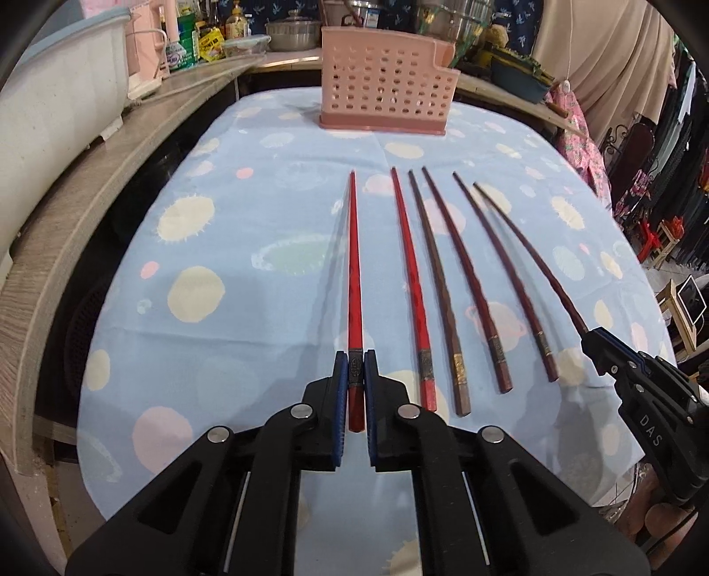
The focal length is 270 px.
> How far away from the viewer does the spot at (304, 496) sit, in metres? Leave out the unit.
0.113
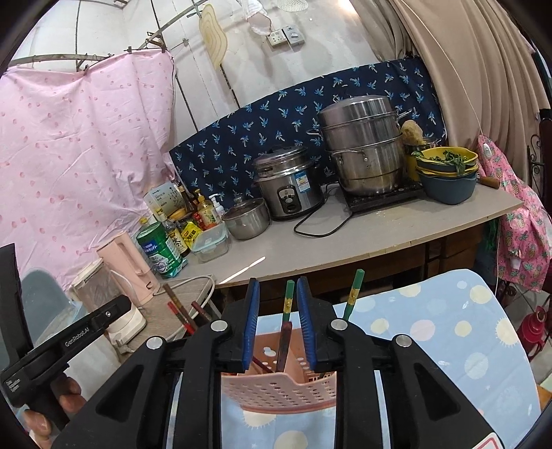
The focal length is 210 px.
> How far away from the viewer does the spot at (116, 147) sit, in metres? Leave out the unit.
0.724
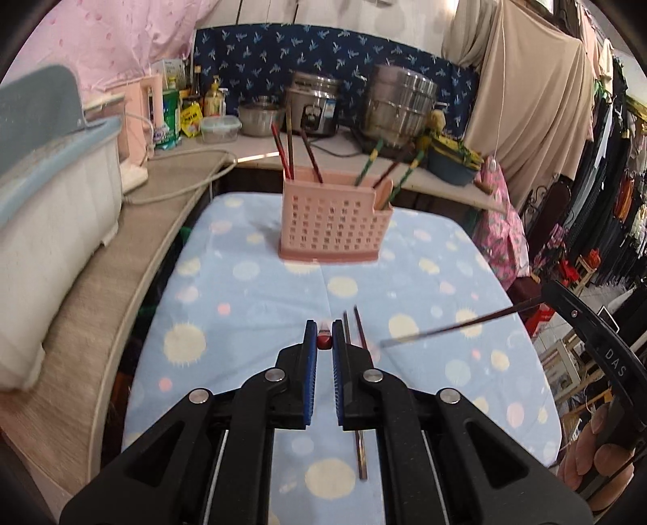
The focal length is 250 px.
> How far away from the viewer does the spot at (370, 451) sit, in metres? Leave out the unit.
0.220
